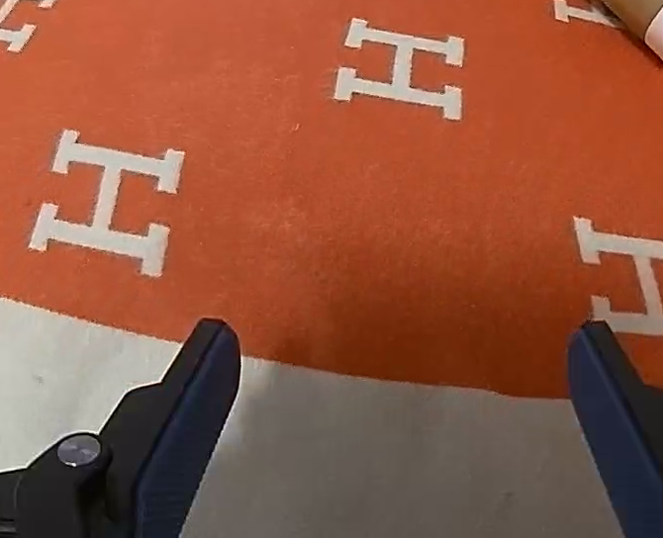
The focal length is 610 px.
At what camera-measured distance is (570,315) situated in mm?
182

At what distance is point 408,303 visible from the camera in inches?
7.17

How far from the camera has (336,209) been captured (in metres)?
0.196

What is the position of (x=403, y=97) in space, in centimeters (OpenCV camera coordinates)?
(2.6, -6.4, 22.0)

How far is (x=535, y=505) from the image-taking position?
0.506 ft

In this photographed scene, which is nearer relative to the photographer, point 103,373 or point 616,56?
point 103,373

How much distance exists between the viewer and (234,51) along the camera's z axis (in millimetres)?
226

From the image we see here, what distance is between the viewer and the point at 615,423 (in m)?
0.096

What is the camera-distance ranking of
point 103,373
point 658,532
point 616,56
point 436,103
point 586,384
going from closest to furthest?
point 658,532 → point 586,384 → point 103,373 → point 436,103 → point 616,56

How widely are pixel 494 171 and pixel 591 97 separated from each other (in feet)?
0.212

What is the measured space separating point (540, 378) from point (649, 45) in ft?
0.548

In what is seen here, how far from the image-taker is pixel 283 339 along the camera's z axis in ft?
0.572

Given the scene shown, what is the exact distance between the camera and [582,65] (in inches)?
9.27

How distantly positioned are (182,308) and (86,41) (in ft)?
0.420

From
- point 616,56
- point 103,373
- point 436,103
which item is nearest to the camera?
point 103,373

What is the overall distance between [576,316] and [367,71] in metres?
0.120

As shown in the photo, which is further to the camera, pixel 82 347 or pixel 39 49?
pixel 39 49

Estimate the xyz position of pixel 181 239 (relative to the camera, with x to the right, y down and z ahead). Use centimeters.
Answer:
(-4.7, -0.8, 18.7)

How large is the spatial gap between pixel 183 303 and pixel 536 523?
0.389ft

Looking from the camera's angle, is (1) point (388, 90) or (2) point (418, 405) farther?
(1) point (388, 90)

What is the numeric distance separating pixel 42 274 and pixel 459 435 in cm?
13.4

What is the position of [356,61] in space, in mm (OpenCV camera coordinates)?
(9, -80, 227)

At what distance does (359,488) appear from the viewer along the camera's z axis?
0.512 ft
